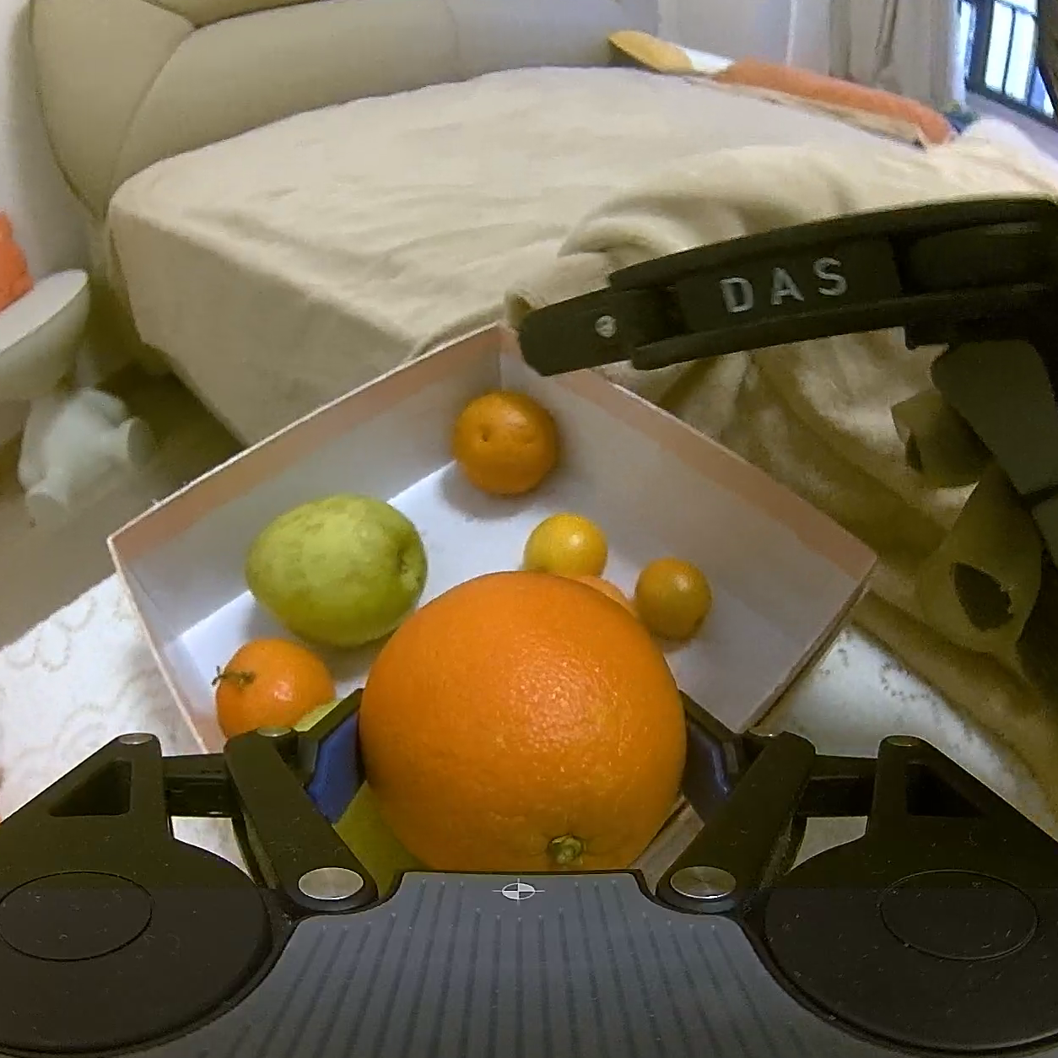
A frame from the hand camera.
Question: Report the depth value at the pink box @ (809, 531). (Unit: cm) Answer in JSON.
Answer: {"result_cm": 20.2}

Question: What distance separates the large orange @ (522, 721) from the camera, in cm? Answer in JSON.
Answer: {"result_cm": 9.7}

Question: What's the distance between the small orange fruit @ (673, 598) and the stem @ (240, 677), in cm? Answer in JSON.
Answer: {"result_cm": 15.8}

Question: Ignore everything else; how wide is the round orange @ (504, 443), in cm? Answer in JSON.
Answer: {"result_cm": 4.9}

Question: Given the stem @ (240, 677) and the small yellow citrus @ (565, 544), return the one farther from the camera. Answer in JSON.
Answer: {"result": "small yellow citrus"}

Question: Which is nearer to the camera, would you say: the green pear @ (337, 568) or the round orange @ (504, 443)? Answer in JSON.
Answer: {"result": "green pear"}

